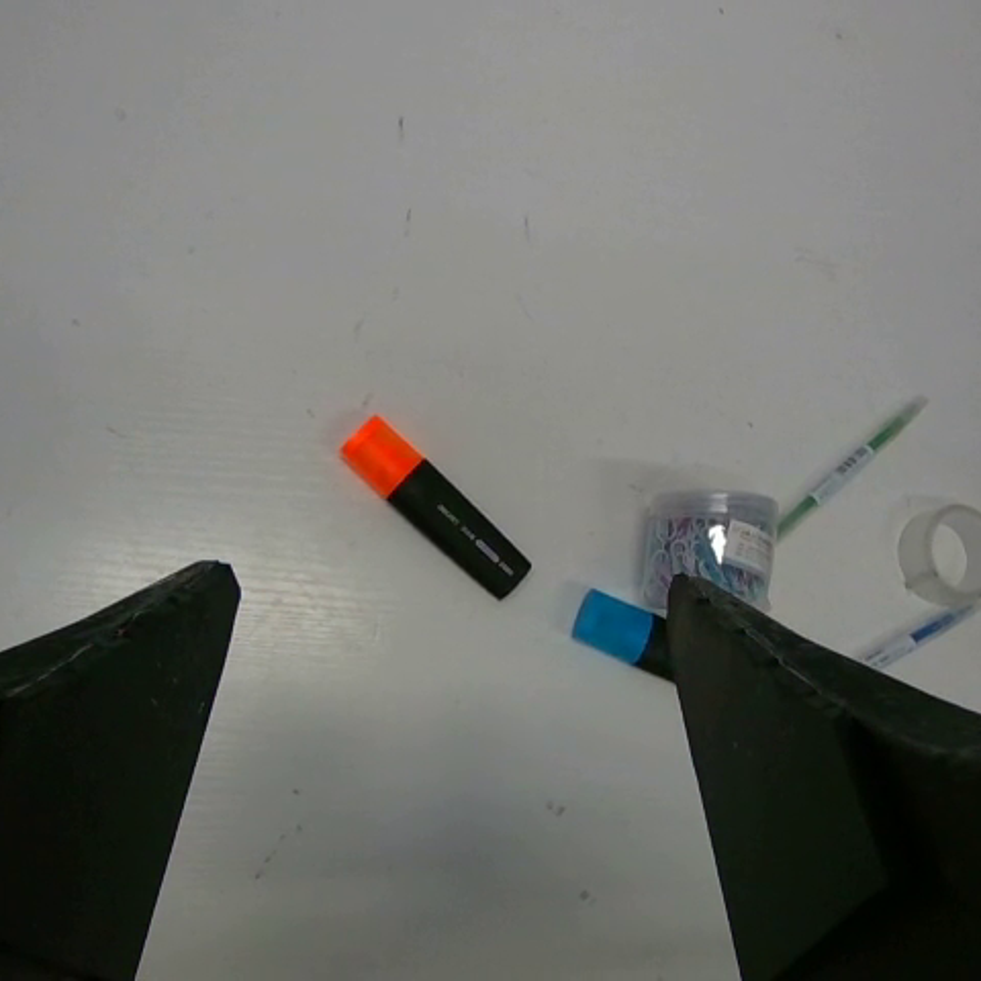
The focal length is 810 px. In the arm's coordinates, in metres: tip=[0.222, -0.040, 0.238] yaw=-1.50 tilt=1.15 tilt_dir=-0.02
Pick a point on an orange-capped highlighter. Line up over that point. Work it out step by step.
Orange-capped highlighter: at (393, 469)
Going straight down, the gripper lands at: (365, 657)
Error right in the picture ≈ 0.008 m
Error up in the picture ≈ 0.084 m
Picture right, in the arm's axes = (cos(yaw), sin(yaw)) = (cos(-1.50), sin(-1.50)) = (0.071, -0.997)
Picture up, in the arm's axes = (-sin(yaw), cos(yaw)) = (0.997, 0.071)
Move = error right × picture right + error up × picture up = 0.008 × (0.071, -0.997) + 0.084 × (0.997, 0.071) = (0.084, -0.002) m
Goal = tip + move = (0.222, -0.040) + (0.084, -0.002) = (0.306, -0.042) m
Length of the move = √(0.084² + (-0.002)²) = 0.084 m
Lined up before the move (within 0.02 m)? 0.084 ≥ 0.02, so no
